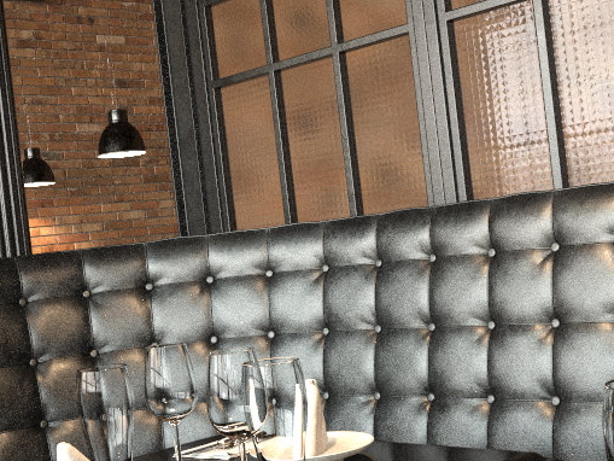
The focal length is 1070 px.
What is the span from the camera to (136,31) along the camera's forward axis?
8941 millimetres

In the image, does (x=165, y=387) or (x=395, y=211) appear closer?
(x=165, y=387)

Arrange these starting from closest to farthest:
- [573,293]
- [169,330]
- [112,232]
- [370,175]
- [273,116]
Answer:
[573,293] → [169,330] → [370,175] → [273,116] → [112,232]

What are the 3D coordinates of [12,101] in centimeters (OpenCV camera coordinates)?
(-99, -43, 359)

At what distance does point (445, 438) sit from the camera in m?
2.58

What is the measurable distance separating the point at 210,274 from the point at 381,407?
67 cm

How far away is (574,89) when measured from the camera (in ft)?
9.52

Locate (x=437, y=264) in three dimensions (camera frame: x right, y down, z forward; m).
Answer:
(0.33, 0.09, 2.68)

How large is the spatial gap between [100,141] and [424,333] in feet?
12.6

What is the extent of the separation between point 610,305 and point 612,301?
1cm

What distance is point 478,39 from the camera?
3112mm

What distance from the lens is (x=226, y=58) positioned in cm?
389

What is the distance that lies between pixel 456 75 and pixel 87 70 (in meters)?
5.88

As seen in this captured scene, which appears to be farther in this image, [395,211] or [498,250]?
[395,211]

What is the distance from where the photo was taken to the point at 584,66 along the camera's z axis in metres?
2.88

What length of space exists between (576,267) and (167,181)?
6.89 m

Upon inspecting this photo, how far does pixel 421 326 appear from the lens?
2.70 m

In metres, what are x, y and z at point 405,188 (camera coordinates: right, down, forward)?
(0.31, -0.13, 3.34)

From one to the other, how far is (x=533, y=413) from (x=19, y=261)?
150 centimetres

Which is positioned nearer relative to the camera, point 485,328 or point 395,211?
point 485,328

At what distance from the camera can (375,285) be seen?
282 centimetres

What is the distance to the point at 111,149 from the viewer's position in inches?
240

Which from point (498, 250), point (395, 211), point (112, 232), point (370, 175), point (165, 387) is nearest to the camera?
point (165, 387)
